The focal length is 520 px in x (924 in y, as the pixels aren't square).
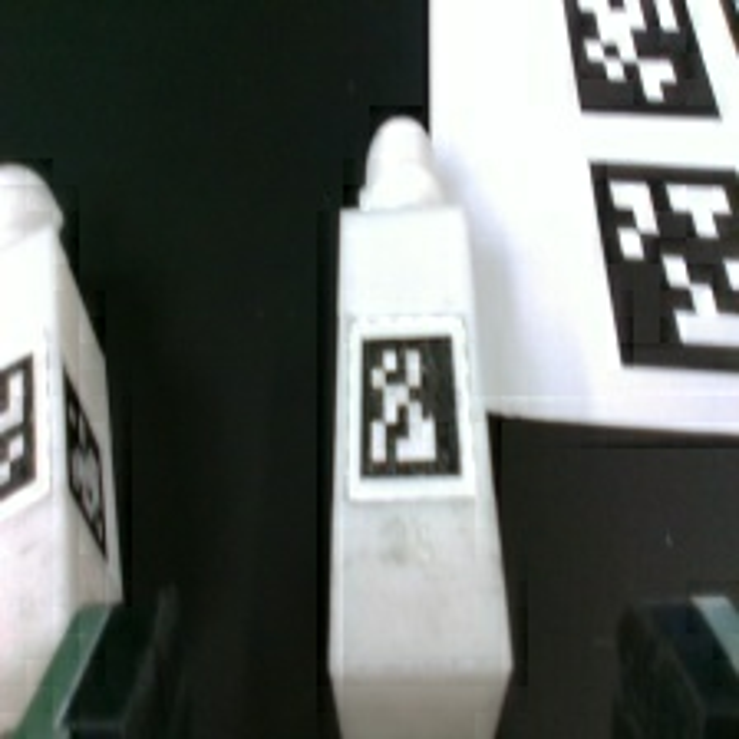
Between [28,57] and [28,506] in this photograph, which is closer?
[28,506]

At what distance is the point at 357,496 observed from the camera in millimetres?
99

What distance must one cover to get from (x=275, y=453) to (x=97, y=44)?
139 mm

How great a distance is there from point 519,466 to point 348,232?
56 mm

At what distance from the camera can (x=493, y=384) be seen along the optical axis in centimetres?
14.5

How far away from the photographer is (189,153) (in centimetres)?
18.4

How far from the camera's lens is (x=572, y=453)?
0.449 ft

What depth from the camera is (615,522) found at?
130mm

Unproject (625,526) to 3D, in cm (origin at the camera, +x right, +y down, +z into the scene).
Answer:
(6.2, 2.3, 12.9)

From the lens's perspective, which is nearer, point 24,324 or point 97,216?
point 24,324

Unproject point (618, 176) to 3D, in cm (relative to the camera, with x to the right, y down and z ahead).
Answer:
(8.1, -3.5, 17.3)

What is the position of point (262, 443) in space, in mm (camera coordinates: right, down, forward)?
(-30, 12, 141)

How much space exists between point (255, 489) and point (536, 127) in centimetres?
11.9

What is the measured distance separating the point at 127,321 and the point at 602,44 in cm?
17.7

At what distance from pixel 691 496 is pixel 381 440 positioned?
0.084m

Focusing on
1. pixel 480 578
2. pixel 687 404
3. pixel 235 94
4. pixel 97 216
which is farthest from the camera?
pixel 235 94

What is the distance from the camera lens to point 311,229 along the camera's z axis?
0.554 feet

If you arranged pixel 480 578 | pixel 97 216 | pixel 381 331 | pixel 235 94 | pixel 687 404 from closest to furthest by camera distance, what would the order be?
pixel 480 578
pixel 381 331
pixel 687 404
pixel 97 216
pixel 235 94

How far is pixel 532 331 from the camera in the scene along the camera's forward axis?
0.497 feet

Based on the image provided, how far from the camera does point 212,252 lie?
16.7 centimetres

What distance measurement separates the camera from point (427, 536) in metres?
0.095

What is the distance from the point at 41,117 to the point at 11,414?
11.2 cm

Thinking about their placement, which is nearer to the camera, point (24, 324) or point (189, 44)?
point (24, 324)
